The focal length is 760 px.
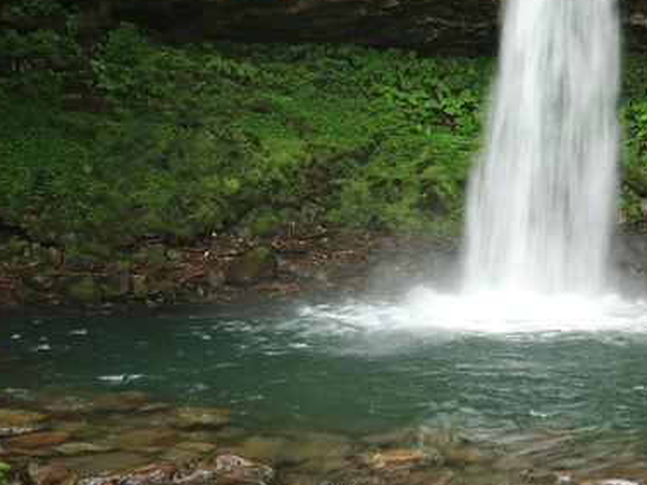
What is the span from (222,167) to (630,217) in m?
8.64

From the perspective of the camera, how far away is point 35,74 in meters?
17.6

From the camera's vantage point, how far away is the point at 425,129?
718 inches

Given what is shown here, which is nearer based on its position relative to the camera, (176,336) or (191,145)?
(176,336)

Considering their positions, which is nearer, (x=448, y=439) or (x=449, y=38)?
(x=448, y=439)

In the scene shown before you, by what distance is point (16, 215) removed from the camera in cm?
1422

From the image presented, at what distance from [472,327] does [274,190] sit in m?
5.81

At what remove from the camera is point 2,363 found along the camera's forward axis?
34.2 feet

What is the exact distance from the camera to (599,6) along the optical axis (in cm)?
1647

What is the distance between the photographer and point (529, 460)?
653 cm

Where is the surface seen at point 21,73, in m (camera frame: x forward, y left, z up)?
(17.59, 6.04, 3.51)

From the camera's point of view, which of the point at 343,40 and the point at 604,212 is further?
the point at 343,40

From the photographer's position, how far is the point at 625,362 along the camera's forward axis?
961 centimetres

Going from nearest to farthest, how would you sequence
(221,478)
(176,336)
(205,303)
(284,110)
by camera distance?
(221,478)
(176,336)
(205,303)
(284,110)

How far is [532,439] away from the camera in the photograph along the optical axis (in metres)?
7.03

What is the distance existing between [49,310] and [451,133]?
31.6 ft

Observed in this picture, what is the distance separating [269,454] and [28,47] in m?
13.6

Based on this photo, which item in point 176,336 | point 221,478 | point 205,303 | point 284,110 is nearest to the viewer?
point 221,478

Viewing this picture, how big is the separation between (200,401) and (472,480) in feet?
11.9

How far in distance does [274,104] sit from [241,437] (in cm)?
1220

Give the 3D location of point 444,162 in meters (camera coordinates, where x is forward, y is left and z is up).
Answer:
(17.29, -2.87, 1.83)

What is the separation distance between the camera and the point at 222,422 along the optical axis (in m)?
8.06

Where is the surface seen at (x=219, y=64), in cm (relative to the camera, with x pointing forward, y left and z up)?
(1932, 230, 427)
